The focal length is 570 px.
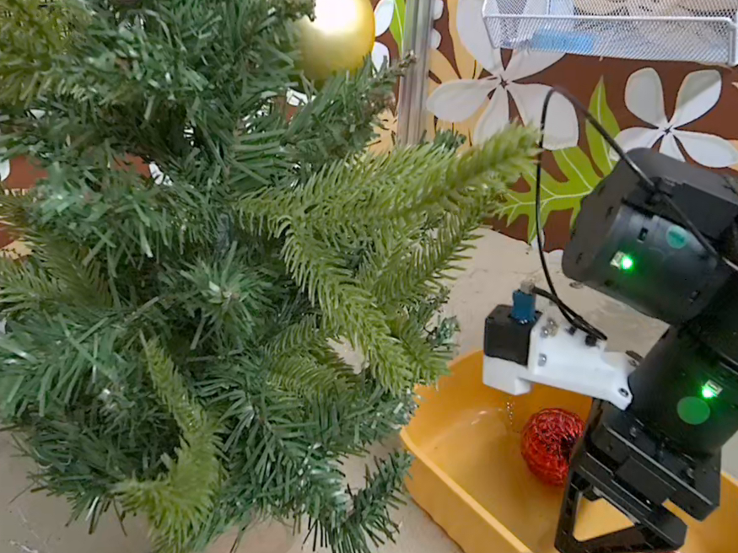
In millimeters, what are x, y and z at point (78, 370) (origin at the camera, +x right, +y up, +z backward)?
(-108, -33, -203)

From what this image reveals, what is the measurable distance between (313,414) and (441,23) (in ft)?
2.580

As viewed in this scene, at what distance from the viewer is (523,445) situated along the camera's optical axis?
1.529 ft

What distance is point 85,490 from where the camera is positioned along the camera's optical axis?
0.235 metres

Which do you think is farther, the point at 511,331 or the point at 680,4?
the point at 680,4

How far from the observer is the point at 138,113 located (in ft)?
0.736

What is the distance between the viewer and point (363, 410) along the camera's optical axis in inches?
8.94

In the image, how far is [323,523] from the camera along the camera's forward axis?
0.748 feet

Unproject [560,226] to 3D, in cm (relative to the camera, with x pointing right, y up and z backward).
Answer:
(28.1, 7.0, -86.0)

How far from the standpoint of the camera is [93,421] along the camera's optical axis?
0.219 metres

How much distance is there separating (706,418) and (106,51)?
12.81 inches

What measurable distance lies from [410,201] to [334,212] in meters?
0.038

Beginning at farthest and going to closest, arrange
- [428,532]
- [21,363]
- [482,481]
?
[482,481]
[428,532]
[21,363]

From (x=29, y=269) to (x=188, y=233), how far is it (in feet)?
0.348

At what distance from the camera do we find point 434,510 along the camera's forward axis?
16.66 inches

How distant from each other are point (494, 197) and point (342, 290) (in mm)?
70

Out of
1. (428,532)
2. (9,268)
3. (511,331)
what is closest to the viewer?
(9,268)

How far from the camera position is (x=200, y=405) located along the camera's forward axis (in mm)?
245

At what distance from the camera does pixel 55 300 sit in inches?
10.19

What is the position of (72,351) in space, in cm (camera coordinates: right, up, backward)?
(-10.8, -2.6, -19.9)

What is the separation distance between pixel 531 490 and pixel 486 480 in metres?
0.036

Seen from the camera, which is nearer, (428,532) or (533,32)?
(428,532)
